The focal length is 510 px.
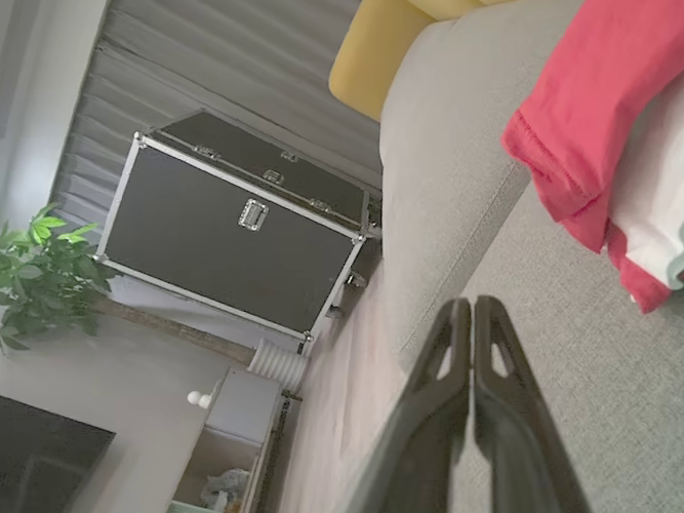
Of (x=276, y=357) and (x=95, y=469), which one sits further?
(x=276, y=357)

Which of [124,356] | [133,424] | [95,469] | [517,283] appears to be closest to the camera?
[517,283]

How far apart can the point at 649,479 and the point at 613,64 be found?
0.491 feet

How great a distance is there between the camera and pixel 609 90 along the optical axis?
167 mm

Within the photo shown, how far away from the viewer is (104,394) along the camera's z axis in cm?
318.9

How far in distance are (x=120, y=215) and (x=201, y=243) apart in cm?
38.4

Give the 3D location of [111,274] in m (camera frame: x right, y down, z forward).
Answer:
(-1.318, 0.111, 3.352)

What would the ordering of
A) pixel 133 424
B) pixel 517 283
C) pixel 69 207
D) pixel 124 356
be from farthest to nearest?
1. pixel 69 207
2. pixel 124 356
3. pixel 133 424
4. pixel 517 283

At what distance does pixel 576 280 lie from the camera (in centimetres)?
23.6

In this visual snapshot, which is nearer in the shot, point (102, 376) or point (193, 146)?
point (193, 146)

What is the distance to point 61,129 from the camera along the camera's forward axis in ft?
12.416

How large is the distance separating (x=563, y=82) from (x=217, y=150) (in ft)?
9.264

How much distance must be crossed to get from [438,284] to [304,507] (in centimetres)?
181.7

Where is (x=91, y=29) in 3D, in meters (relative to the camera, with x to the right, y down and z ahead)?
(-1.493, -1.388, 3.531)

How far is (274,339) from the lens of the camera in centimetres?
380.6

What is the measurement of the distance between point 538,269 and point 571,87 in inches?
4.45

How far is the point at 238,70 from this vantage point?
3.581 meters

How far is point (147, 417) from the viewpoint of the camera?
3.156 m

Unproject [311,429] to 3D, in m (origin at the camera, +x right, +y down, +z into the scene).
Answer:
(-0.148, 0.866, 2.608)

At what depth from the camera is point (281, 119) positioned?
12.037 feet

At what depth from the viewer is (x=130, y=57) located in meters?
3.624

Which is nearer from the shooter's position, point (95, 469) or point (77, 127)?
point (95, 469)

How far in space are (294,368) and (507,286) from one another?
334.1 centimetres
